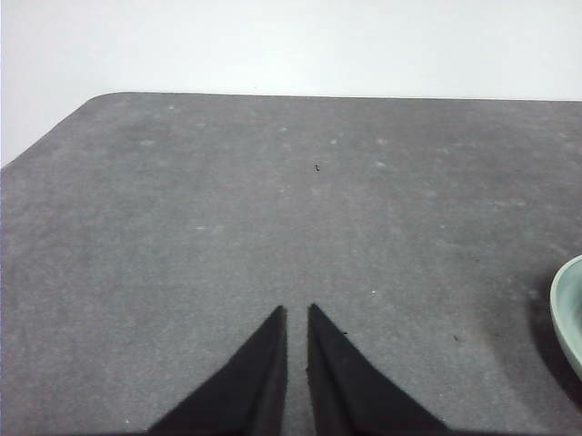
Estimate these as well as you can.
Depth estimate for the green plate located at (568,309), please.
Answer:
29.5 centimeters
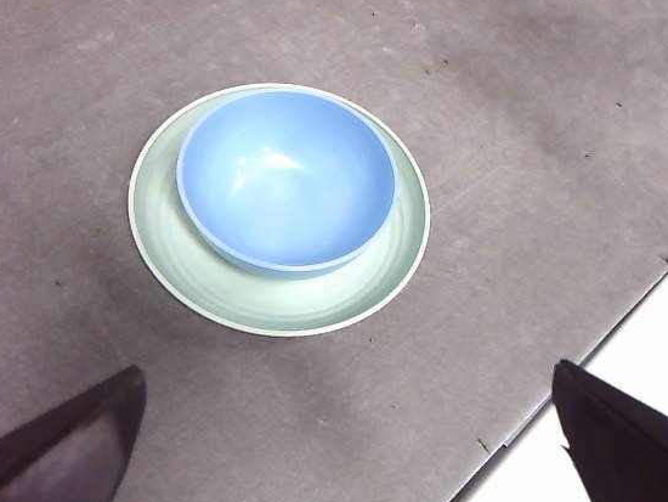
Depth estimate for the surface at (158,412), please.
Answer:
32.2 centimeters
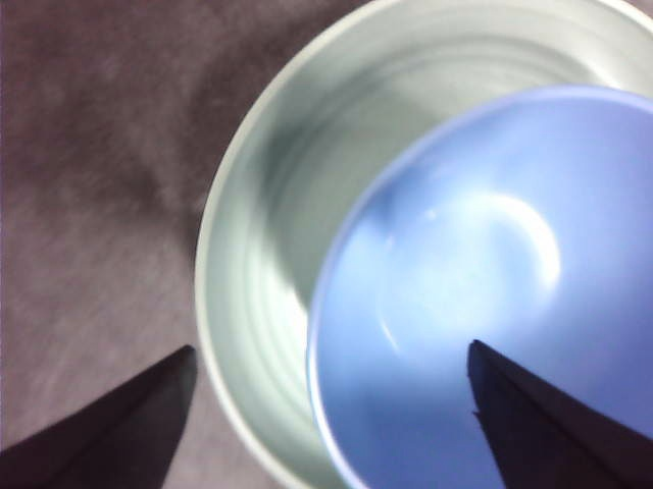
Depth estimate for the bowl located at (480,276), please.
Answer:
18.0 centimeters
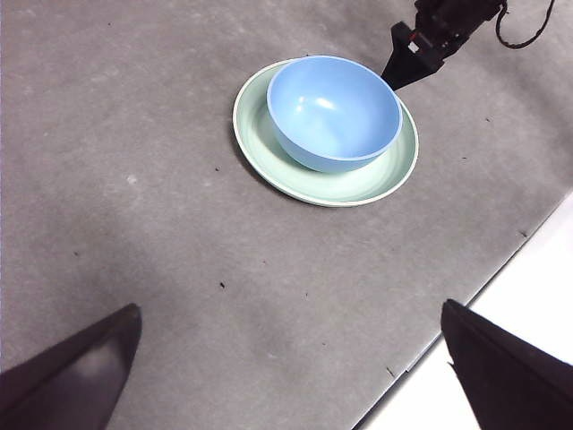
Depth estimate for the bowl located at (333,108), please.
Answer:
45.9 centimeters
